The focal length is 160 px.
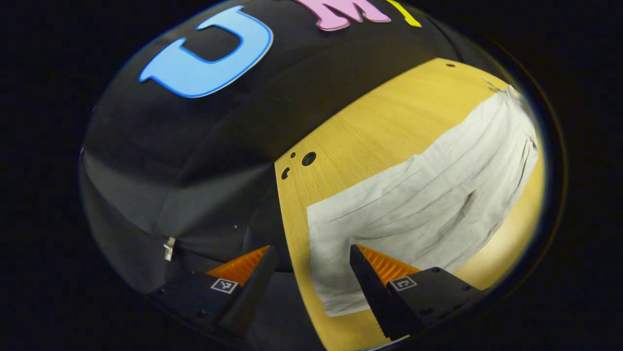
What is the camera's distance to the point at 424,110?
30.1 centimetres

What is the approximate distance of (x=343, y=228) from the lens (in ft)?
0.91

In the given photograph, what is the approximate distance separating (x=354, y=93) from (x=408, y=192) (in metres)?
0.44

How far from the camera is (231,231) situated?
0.53 m

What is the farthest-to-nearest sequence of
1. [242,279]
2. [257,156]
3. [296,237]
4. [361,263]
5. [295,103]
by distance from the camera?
[257,156] > [295,103] > [296,237] > [361,263] > [242,279]

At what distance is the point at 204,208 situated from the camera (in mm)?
483

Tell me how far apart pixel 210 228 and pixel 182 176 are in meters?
0.25

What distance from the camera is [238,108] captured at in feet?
1.22

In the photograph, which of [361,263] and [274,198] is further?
[274,198]

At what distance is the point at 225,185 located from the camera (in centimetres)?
54.1

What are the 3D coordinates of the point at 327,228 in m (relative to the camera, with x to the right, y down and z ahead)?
(0.033, 0.116, 0.302)

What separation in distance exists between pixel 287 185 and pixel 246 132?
0.24 meters

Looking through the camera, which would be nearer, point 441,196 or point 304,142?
point 441,196

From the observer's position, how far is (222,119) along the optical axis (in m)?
0.37

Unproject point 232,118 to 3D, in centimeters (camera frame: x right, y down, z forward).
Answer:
(-23.1, -19.9, 38.6)

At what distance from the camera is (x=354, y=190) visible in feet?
1.04

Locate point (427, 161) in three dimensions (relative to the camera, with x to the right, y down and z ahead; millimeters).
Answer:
(218, -36, 234)

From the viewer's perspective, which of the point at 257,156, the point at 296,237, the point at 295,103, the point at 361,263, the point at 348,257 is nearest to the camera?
the point at 361,263

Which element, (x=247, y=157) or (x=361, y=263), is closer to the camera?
(x=361, y=263)

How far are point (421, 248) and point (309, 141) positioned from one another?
0.52 m

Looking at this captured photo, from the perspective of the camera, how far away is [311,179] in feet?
1.43

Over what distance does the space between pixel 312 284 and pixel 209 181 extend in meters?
0.51

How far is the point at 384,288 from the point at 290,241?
0.31 metres
